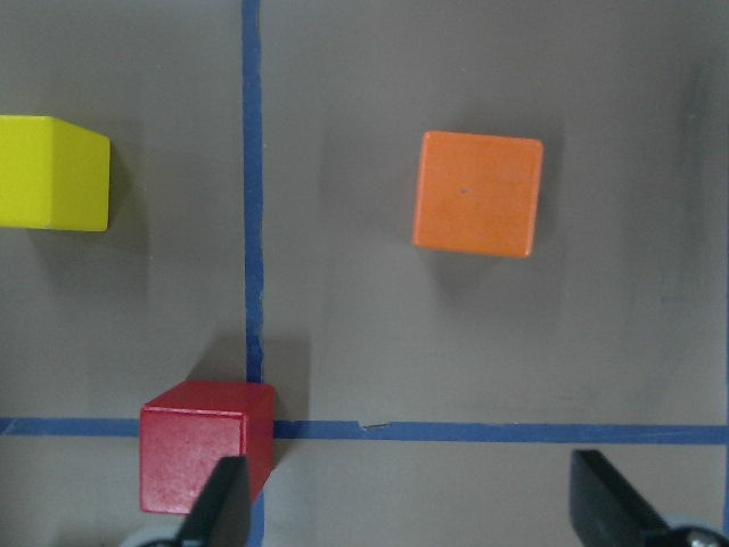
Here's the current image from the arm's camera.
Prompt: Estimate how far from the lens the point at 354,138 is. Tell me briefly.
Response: The camera is separated from the point at 354,138 by 254 mm.

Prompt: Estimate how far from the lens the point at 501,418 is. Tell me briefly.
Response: The camera is separated from the point at 501,418 by 259 mm.

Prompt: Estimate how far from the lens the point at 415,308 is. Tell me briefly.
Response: The camera is separated from the point at 415,308 by 258 mm.

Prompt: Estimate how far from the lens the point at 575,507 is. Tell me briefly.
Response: The camera is separated from the point at 575,507 by 141 mm.

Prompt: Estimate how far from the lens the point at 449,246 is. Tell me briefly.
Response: The camera is separated from the point at 449,246 by 210 mm.

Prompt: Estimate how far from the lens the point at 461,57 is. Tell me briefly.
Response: The camera is separated from the point at 461,57 by 249 mm.

